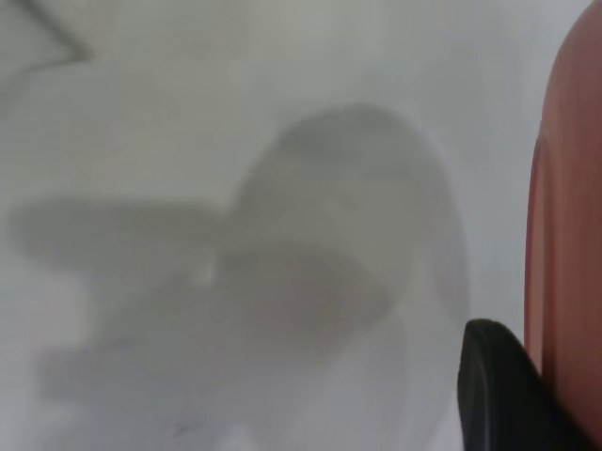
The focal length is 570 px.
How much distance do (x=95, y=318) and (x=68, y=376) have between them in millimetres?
29

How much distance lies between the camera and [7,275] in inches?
10.09

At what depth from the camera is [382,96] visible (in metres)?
0.308

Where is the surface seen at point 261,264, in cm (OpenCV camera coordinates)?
(-2.3, 1.6, 29.0)

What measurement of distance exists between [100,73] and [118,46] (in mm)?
15

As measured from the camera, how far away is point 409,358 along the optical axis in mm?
315

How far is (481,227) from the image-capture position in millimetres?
327

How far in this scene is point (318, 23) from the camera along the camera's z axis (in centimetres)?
29.7

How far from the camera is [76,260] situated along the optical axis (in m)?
0.264

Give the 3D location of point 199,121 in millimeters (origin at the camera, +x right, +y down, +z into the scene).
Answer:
(-52, -54, 279)

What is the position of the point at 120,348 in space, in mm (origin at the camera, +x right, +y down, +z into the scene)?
(-87, 54, 271)

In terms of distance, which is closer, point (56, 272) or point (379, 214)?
point (56, 272)

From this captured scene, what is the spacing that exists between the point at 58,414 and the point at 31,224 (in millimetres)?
88

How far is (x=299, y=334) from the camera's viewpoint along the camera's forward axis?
297 millimetres

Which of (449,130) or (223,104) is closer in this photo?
(223,104)

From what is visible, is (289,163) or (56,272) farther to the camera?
(289,163)

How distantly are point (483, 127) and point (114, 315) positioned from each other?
0.220m

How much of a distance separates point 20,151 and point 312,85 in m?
0.141

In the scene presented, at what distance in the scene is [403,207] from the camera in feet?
1.026

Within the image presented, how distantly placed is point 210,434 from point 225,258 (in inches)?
3.42

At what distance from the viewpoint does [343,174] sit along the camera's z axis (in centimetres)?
30.2
